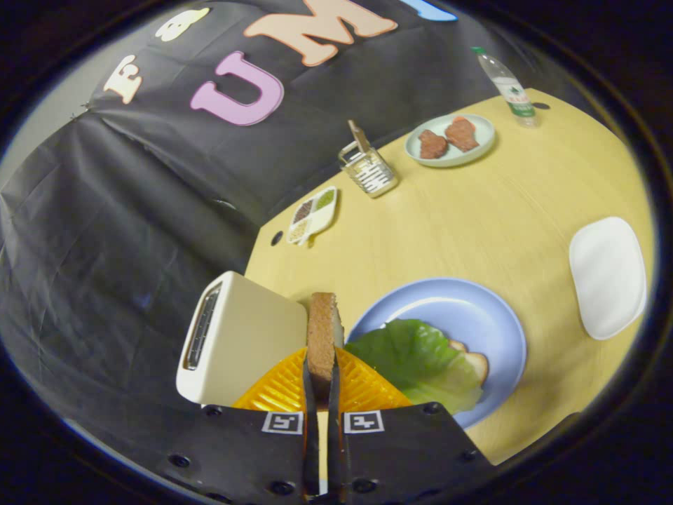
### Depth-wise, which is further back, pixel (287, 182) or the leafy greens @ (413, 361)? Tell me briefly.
Between pixel (287, 182) and the leafy greens @ (413, 361), the object deeper in the scene is pixel (287, 182).

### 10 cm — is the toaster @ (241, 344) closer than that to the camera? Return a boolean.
false

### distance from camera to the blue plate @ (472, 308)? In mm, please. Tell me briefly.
The depth of the blue plate @ (472, 308) is 212 mm.

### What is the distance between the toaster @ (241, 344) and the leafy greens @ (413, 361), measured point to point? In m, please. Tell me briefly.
Between the toaster @ (241, 344) and the leafy greens @ (413, 361), the distance is 0.196 m.

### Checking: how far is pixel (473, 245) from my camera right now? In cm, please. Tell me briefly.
The camera sees pixel (473, 245) at a depth of 27.0 cm.

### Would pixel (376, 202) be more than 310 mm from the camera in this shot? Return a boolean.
true

